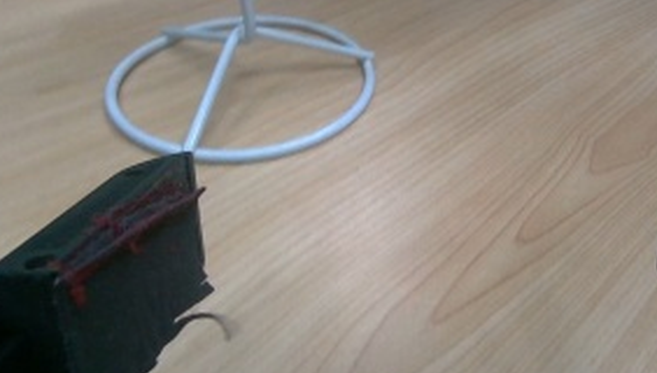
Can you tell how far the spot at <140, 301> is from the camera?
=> The depth of the spot at <140, 301> is 0.077 meters.
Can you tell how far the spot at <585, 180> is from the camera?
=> The depth of the spot at <585, 180> is 0.212 meters.
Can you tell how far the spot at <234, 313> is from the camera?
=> The depth of the spot at <234, 313> is 0.173 meters.
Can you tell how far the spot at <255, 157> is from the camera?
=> The depth of the spot at <255, 157> is 0.226 meters.
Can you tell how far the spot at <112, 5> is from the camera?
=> The depth of the spot at <112, 5> is 0.349 meters.
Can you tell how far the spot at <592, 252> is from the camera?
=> The depth of the spot at <592, 252> is 0.184 meters.
